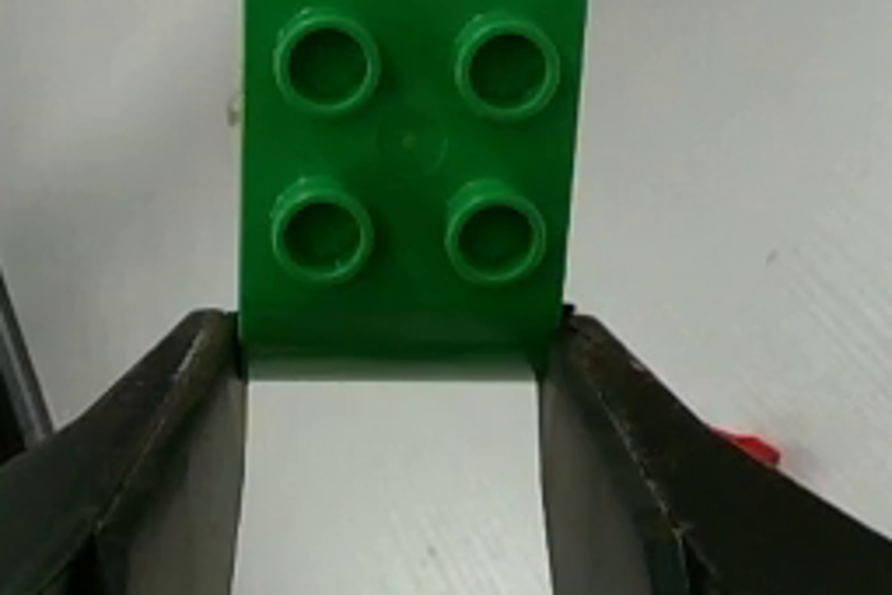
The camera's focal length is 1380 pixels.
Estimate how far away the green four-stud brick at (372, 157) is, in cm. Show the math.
Actual size ≈ 3.1 cm
Edges: (244, 156), (572, 161)
Size in the image = sqrt((572 - 244)^2 + (161 - 156)^2) = 328 px
Depth = focal length * actual size / size in the image = 1380 * 3.1 / 328 = 13.0 cm
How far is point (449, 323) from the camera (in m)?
0.133
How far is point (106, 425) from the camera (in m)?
0.108
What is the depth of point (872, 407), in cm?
36.8
